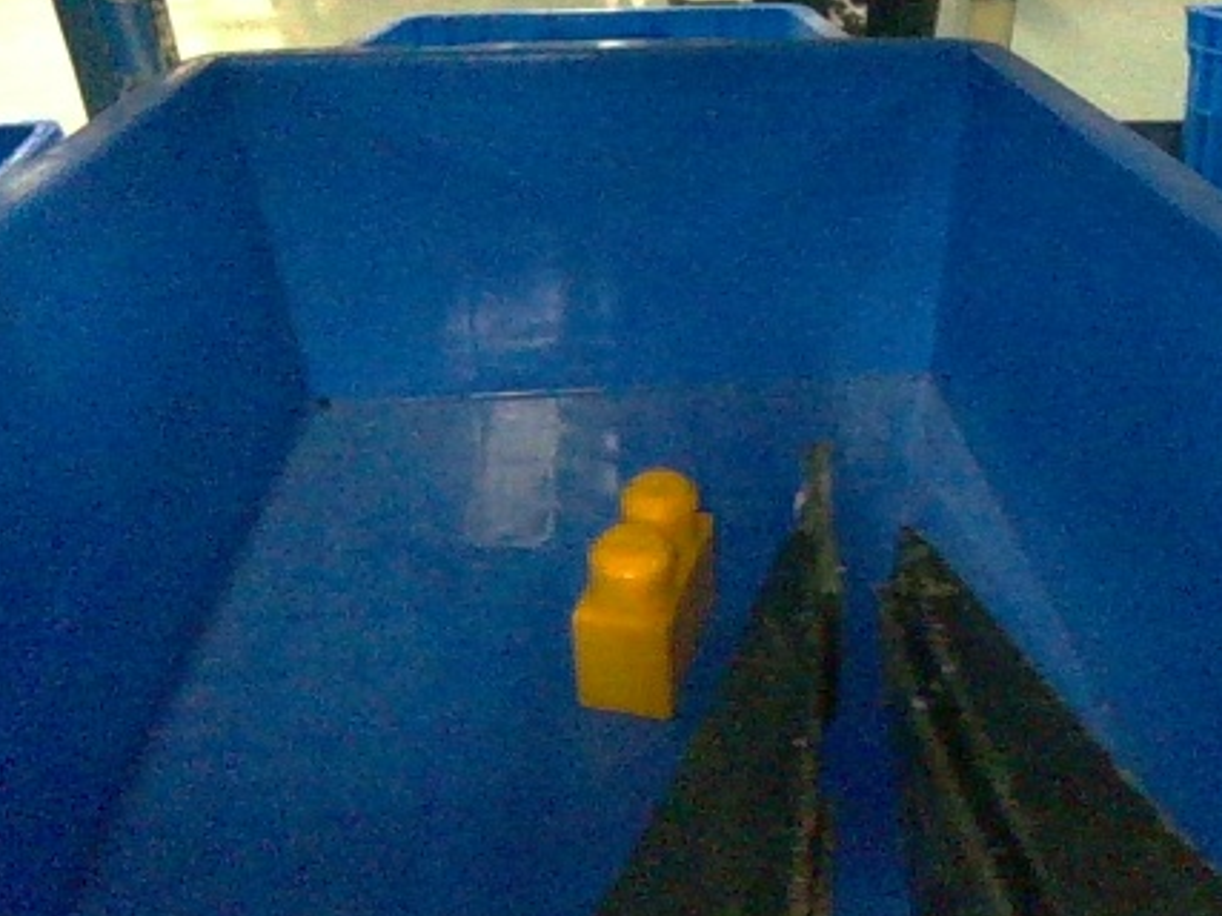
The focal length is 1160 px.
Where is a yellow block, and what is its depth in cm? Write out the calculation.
Pixel: (648, 596)
Edge pixels: (615, 710), (680, 473)
Apparent size = sqrt((680 - 615)^2 + (710 - 473)^2) = 246 px
Physical size: about 8.0 cm
Depth = focal length * physical size / apparent size = 1160 * 8.0 / 246 = 37.7 cm
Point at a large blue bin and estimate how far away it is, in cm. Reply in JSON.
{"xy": [64, 639], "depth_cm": 32.0}
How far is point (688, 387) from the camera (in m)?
0.567
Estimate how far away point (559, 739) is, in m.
0.372
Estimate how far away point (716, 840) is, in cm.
6.7
